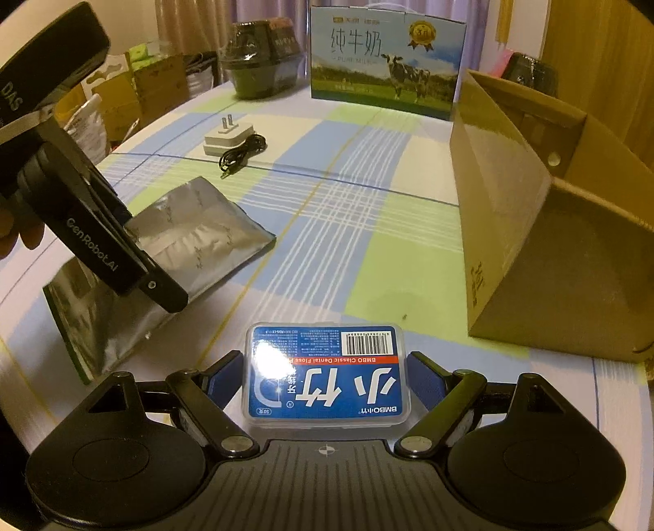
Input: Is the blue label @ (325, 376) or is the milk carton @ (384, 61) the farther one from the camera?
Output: The milk carton is further.
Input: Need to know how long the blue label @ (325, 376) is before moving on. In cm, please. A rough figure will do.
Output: It's about 7 cm long.
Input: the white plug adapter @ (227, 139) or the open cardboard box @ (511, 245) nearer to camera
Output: The open cardboard box is closer to the camera.
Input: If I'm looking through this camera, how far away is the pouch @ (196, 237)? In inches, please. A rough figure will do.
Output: Roughly 8 in from the viewpoint.
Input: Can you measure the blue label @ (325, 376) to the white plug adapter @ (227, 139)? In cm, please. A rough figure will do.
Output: Close to 34 cm.
